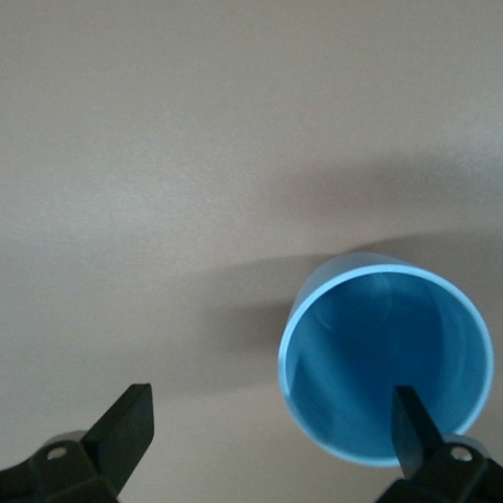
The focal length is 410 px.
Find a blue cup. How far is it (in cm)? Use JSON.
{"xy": [376, 324], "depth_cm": 24.0}
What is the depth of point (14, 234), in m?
0.239
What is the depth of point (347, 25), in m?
0.222
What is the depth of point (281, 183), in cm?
23.4
